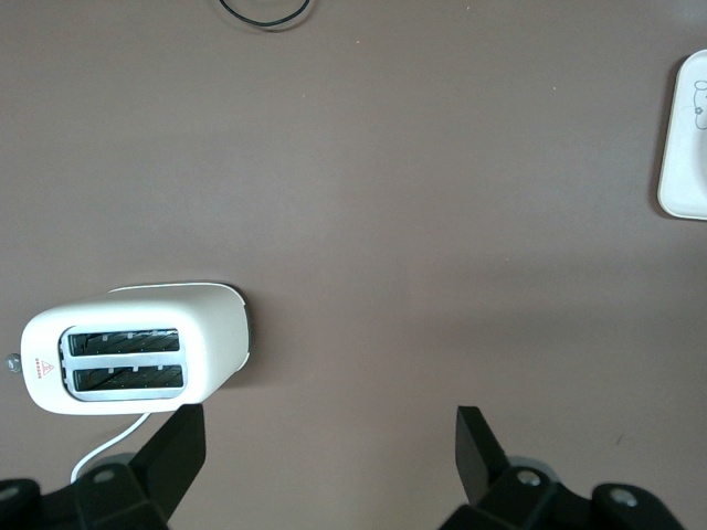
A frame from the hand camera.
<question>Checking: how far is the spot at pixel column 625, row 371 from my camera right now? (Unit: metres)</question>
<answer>0.604 metres</answer>
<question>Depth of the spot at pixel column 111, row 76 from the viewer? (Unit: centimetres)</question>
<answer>60.0 centimetres</answer>
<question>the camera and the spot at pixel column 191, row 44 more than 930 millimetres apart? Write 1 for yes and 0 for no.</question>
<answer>0</answer>
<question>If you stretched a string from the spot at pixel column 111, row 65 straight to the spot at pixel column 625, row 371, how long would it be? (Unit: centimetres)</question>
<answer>84.8 centimetres</answer>
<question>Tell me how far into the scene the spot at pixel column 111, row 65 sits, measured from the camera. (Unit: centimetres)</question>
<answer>59.8 centimetres</answer>
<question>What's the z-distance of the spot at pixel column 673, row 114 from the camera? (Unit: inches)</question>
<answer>22.4 inches</answer>
